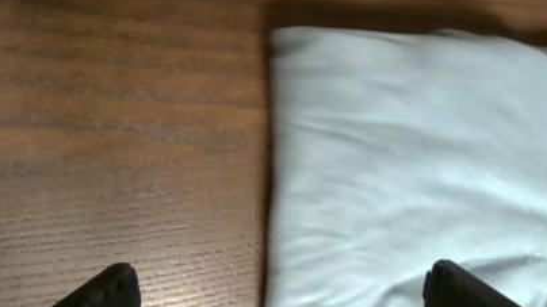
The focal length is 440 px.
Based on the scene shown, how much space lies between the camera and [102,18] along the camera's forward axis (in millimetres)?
181

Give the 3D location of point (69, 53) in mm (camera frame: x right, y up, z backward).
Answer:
(-83, 41, -179)

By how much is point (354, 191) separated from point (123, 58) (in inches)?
5.03

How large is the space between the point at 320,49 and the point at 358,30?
2.4cm

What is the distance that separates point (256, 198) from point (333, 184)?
40mm

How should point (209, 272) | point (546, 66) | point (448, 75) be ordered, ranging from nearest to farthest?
point (209, 272) < point (448, 75) < point (546, 66)

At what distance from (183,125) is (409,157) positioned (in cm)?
12.1

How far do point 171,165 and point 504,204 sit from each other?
0.197m

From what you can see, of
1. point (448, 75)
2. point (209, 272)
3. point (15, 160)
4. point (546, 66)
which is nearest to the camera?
point (15, 160)

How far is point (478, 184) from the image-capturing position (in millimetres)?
254

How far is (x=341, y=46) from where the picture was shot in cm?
21.4

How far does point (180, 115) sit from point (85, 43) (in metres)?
0.049

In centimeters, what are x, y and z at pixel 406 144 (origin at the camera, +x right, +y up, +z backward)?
(7.2, 0.5, -23.5)

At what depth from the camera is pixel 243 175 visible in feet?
0.696

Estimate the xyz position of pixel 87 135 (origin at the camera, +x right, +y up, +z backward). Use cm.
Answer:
(-7.8, 0.8, -18.6)

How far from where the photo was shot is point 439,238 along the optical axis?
250 millimetres

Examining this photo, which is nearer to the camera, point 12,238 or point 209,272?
point 12,238

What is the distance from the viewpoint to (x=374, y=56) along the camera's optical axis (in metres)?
0.220

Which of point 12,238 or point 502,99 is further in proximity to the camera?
point 502,99

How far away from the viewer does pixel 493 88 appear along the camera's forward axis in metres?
0.247

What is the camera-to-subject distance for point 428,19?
0.237m

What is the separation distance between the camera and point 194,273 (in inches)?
8.28

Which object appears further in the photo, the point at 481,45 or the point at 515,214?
the point at 515,214
